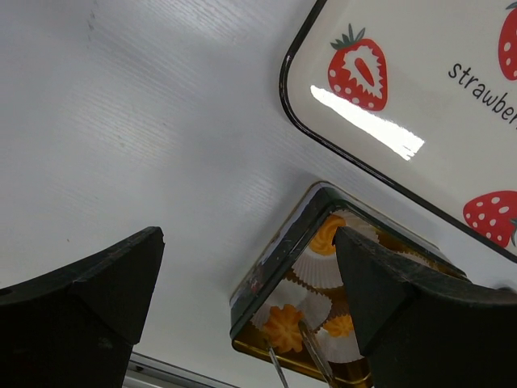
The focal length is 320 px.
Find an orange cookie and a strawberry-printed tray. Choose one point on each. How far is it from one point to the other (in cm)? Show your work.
Orange cookie: at (280, 327), depth ≈ 31.3 cm
Strawberry-printed tray: at (402, 85), depth ≈ 25.5 cm
Offset across the image ≈ 24.0 cm
Depth offset = 31.3 - 25.5 = 5.8 cm
Straight-line distance = √(offset across the image² + depth offset²) = √(24.0² + 5.8²) = 24.7 cm
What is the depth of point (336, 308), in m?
0.31
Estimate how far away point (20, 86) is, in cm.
23.4
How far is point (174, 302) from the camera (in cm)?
33.4
